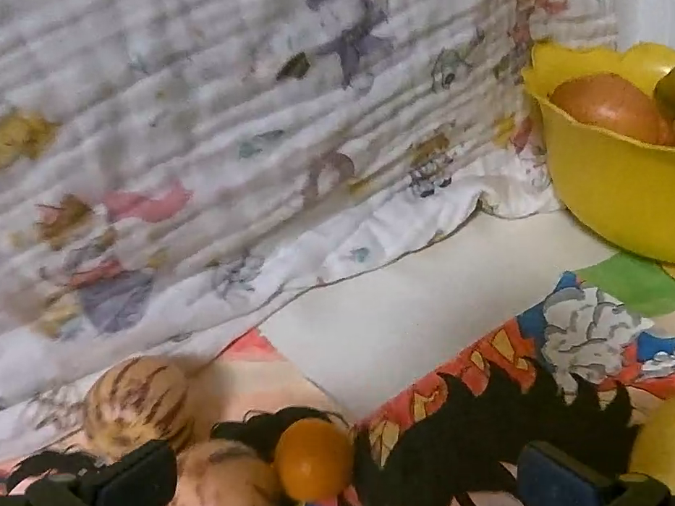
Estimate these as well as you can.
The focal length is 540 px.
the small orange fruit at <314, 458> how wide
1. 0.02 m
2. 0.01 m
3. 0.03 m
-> 3.
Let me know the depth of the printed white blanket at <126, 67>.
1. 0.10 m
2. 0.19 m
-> 2.
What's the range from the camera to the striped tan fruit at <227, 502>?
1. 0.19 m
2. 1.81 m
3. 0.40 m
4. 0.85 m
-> 1.
